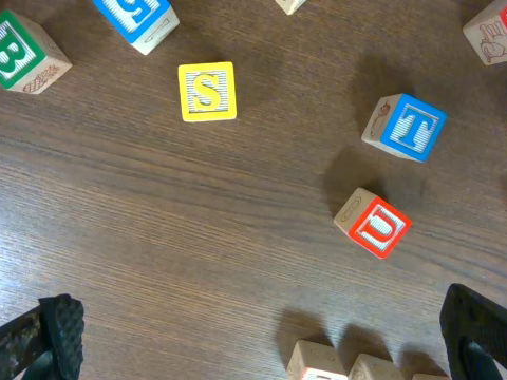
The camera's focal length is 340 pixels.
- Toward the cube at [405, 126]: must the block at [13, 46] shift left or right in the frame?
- right
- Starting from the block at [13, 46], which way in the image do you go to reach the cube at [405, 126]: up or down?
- down
